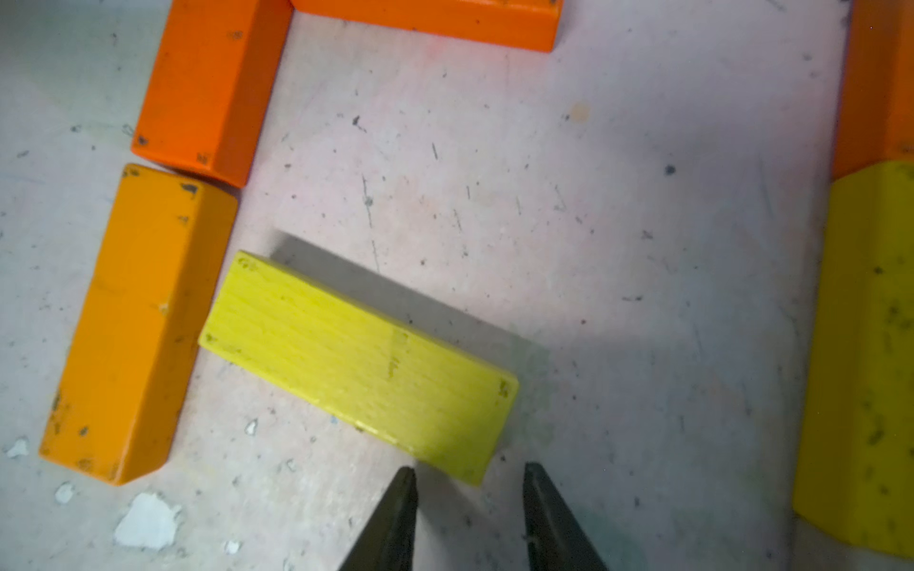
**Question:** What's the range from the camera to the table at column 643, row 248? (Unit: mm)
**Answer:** Around 98 mm.

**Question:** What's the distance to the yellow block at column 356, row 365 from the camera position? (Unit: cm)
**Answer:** It's about 8.9 cm away.

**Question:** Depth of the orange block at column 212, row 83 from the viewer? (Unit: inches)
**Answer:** It's 3.9 in away.

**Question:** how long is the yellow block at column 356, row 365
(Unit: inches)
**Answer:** About 3.4 in, I think.

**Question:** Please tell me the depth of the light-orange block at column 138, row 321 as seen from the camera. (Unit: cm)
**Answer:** Its depth is about 9.6 cm.

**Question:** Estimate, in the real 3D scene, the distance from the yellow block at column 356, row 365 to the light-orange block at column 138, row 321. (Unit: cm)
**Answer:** I get 6.9 cm.

